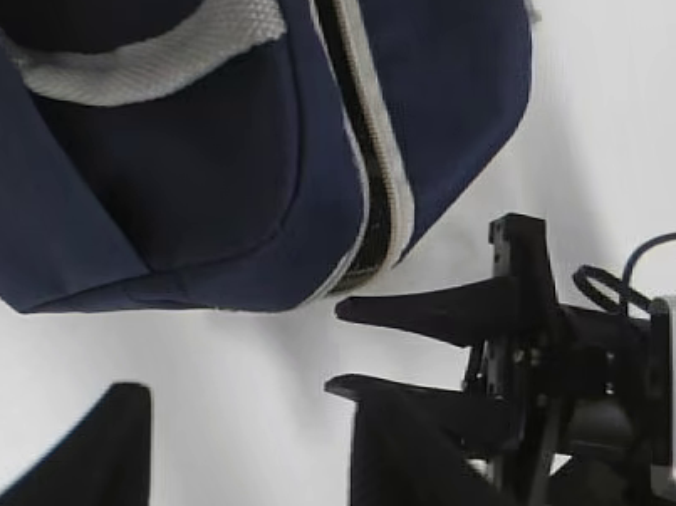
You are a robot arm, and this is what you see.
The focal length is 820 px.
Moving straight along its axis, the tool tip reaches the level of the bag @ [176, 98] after 10 cm.
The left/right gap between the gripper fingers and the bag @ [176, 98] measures 2 cm to the left.
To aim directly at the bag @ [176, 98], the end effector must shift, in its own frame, up.
